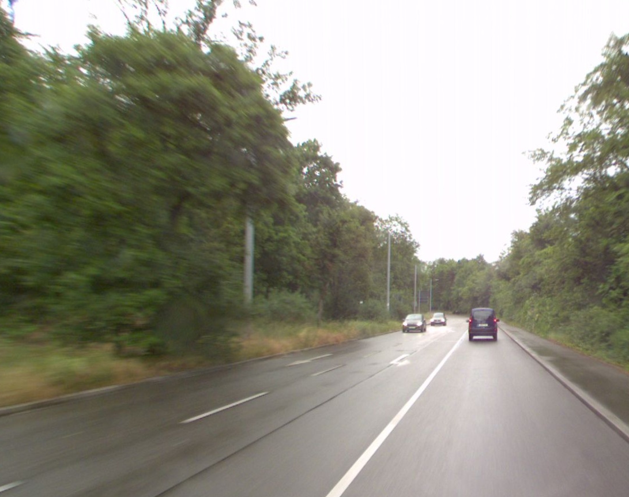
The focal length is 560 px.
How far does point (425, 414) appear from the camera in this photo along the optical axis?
8.20m

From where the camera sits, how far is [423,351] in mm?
22117

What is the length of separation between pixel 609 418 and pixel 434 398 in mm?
3524

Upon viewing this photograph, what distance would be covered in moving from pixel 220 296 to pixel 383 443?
10.8 metres

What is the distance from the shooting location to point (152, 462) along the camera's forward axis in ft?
21.0

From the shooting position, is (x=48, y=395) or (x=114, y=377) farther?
(x=114, y=377)

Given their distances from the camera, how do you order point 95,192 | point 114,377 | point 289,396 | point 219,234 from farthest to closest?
point 219,234
point 95,192
point 114,377
point 289,396

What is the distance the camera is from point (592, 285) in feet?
58.9

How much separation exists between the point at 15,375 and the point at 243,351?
8.46 m

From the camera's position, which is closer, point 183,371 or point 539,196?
point 183,371

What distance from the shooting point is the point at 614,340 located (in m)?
14.1

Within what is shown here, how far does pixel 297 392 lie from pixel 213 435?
392 centimetres

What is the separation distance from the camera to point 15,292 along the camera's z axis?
22369 millimetres

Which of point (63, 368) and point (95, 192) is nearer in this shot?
point (63, 368)

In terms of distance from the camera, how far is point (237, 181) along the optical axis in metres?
14.8

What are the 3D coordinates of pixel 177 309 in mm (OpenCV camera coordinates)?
(-3122, 1560, 15320)

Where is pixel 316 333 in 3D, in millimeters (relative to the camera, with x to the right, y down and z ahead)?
(328, 4446, 30486)

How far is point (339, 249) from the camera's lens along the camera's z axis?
3144cm

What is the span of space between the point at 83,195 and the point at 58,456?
29.5ft

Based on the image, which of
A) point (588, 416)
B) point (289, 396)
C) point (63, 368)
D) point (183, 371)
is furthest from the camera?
point (183, 371)

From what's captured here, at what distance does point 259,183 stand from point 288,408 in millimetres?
6962

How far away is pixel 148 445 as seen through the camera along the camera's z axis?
7297 millimetres

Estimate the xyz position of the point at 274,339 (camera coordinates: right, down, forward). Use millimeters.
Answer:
(-1399, 3737, 24343)
